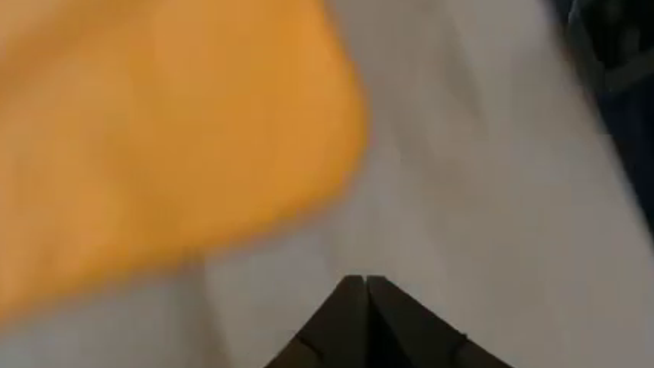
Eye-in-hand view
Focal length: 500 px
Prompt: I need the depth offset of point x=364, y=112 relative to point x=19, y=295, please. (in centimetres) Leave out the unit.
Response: 4.9

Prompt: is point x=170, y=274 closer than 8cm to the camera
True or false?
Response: False.

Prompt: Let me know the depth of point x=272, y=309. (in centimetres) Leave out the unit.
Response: 18.6

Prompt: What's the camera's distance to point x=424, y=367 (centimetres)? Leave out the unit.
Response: 6.4

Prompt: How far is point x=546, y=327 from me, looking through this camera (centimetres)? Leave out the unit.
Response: 20.7

